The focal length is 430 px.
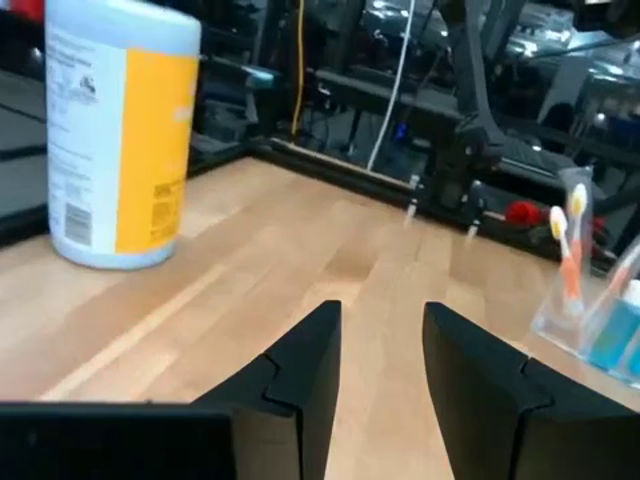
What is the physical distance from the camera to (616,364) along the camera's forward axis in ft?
1.388

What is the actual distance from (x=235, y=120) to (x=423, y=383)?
122.76 inches

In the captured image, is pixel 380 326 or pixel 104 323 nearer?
pixel 104 323

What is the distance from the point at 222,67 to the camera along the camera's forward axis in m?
2.051

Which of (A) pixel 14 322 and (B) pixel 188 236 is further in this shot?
(B) pixel 188 236

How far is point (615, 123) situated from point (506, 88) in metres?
0.881

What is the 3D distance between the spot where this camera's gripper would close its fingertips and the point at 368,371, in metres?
0.254

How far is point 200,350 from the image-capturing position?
0.322 meters

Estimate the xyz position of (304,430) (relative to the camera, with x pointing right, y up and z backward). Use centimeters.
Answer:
(-0.2, -2.7, -6.1)

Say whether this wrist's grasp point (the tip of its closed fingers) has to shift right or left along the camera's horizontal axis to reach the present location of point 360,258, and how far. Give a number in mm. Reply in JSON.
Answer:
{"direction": "right", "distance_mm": 35}

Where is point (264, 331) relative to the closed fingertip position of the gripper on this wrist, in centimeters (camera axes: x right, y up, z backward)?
(-6.1, -5.5, -25.0)

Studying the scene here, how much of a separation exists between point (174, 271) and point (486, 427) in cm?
37.4

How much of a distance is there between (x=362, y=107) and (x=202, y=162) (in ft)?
1.926

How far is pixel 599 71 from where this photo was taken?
3.228 meters

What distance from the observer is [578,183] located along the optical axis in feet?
1.325

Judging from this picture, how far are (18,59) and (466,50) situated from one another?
15.401ft

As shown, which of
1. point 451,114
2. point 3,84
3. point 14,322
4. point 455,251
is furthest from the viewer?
point 3,84

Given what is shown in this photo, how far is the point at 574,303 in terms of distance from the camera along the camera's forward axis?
1.471ft

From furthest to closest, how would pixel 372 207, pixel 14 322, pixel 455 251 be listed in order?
1. pixel 372 207
2. pixel 455 251
3. pixel 14 322

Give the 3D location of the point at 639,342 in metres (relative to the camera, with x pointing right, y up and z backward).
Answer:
(0.314, -0.100, -0.405)

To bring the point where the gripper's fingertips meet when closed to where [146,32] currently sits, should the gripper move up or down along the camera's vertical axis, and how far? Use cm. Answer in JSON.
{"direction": "up", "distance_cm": 16.6}

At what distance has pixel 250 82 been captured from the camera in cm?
207.2

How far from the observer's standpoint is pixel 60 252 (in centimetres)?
38.3

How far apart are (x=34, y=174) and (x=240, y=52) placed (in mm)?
1863

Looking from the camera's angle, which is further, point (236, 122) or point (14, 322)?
point (236, 122)

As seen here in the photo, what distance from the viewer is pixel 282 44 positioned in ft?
9.298

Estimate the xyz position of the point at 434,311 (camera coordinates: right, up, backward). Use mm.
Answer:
(26, -16, -97)
